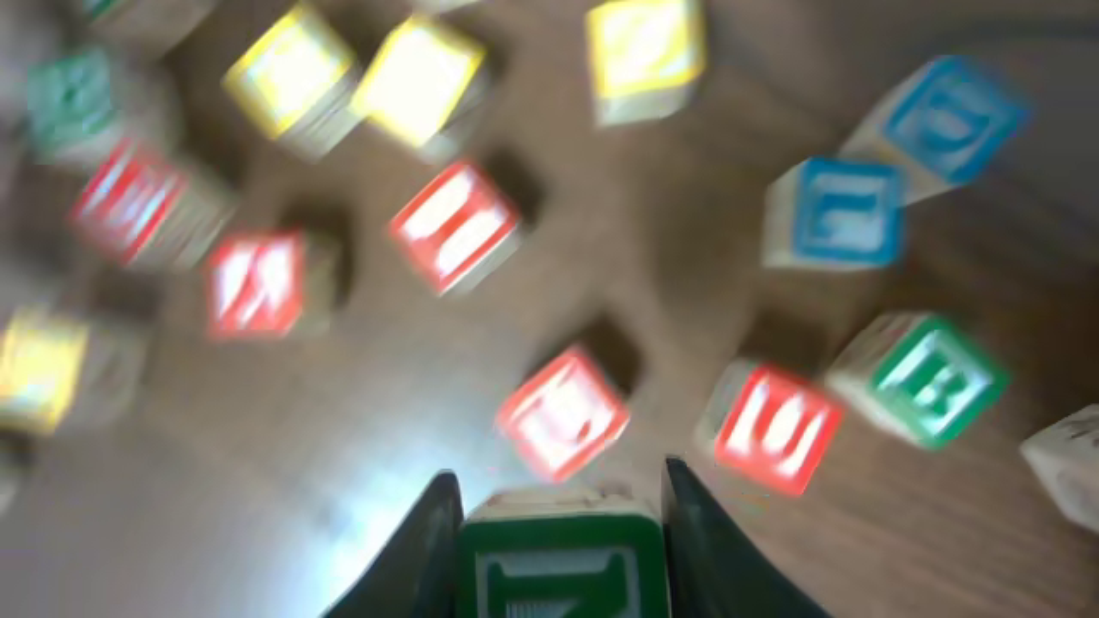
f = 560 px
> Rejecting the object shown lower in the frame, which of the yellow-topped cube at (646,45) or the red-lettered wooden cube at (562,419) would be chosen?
the yellow-topped cube
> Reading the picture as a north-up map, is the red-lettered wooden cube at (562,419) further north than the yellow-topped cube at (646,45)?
no
